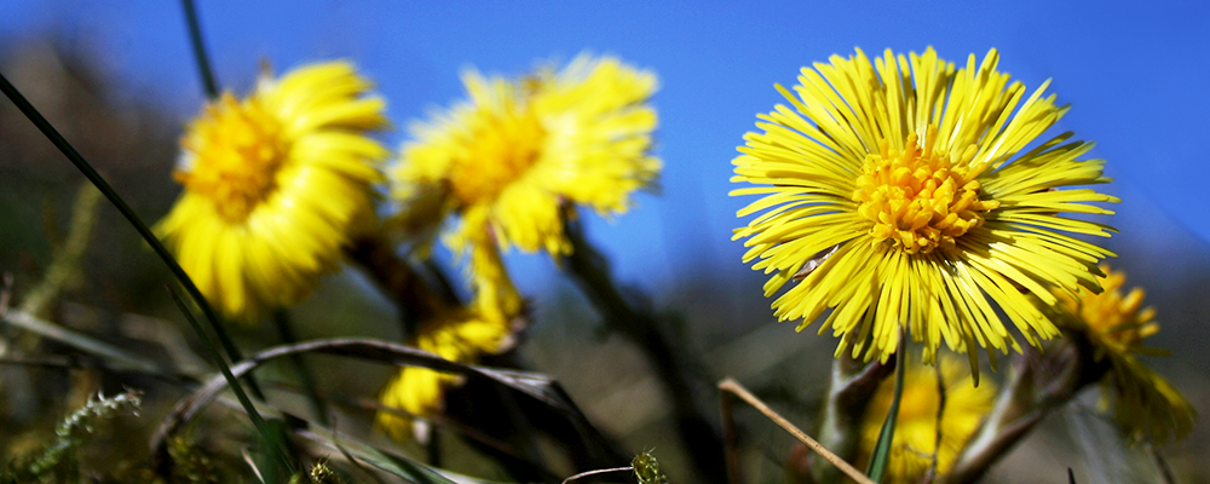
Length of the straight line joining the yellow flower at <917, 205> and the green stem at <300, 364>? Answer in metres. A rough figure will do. Approximately 0.07 m
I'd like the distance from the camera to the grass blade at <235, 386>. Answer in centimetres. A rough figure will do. Approximately 5 cm
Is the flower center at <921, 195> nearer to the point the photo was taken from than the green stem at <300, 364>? Yes
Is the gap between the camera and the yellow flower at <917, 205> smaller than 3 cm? No
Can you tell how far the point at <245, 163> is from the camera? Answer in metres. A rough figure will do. Approximately 0.09 m
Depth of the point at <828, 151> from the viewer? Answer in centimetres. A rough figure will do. Approximately 6 cm
